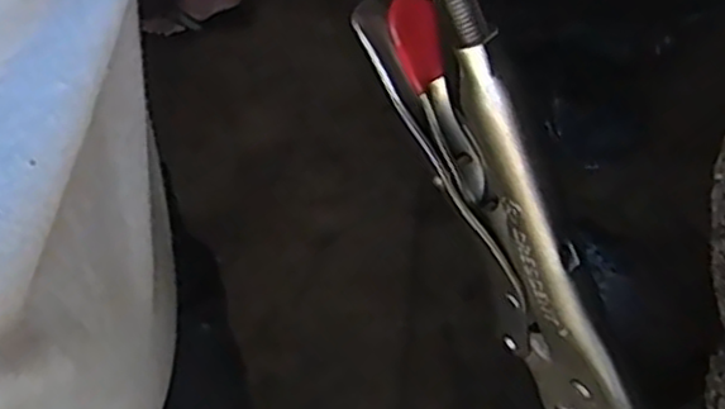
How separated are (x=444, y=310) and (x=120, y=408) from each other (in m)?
1.181

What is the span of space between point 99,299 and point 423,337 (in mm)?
1184

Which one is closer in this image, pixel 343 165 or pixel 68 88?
pixel 68 88

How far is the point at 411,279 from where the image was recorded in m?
1.475

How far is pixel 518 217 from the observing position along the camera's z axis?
0.215 meters

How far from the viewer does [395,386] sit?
133.4cm

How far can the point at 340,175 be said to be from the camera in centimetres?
163.4

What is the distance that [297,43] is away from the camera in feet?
6.558

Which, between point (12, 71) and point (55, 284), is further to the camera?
point (55, 284)

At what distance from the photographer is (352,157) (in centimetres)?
165.9

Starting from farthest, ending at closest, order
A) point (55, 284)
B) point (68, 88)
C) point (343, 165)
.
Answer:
point (343, 165) → point (55, 284) → point (68, 88)

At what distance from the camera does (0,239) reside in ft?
0.635

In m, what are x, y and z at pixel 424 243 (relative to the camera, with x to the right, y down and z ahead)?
(0.116, 0.072, 1.521)

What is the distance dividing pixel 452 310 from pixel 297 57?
0.809 meters

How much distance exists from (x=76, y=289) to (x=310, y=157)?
4.693 feet

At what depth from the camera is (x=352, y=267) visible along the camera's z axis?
150.0cm

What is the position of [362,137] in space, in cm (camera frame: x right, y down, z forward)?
(0.2, -13.9, 170.2)

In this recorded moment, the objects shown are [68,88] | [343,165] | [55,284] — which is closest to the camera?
[68,88]

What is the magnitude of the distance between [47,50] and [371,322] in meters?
1.246

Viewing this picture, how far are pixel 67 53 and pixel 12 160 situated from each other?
2.8 cm

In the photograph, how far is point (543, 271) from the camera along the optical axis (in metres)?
0.225

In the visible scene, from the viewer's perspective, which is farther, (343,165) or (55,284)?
(343,165)

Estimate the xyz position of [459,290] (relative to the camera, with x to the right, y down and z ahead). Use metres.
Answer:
(0.172, 0.150, 1.441)
